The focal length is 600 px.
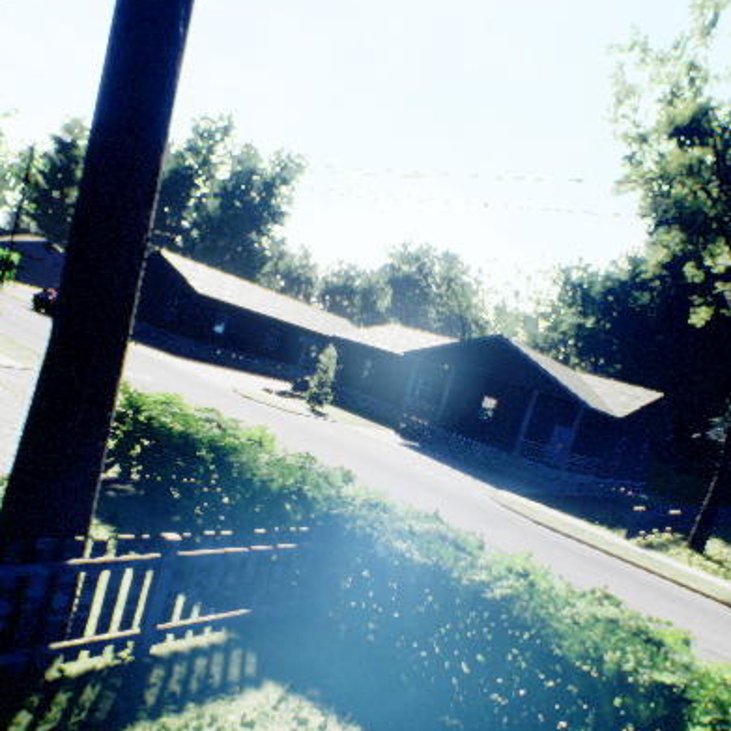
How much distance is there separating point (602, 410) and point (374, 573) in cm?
2391

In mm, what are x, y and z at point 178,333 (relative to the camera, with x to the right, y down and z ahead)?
(-13458, -1984, 45153)

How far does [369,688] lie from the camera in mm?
6361

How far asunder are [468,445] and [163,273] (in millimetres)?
28984

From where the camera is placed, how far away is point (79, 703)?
491 cm

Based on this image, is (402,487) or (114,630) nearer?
(114,630)

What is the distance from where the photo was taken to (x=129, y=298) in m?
5.53

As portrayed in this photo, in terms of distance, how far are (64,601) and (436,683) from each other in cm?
376

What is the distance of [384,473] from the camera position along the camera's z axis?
784 inches

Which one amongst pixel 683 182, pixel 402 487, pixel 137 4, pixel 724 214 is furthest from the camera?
pixel 683 182

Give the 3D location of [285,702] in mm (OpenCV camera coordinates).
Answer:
(-808, 3409, 5724)

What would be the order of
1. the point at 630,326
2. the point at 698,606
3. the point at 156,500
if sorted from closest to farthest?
1. the point at 156,500
2. the point at 698,606
3. the point at 630,326

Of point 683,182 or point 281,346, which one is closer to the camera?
point 683,182

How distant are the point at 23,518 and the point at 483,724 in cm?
471

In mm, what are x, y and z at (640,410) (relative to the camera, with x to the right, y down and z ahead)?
(16183, 2753, 34054)

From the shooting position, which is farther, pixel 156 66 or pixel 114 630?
pixel 114 630

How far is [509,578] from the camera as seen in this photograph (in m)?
5.98

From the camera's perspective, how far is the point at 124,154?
5.26 m

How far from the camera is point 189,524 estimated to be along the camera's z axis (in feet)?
30.0

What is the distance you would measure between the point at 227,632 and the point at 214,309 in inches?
1603

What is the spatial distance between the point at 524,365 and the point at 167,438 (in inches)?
894

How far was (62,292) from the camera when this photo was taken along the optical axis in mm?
5360

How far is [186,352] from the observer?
41884 mm
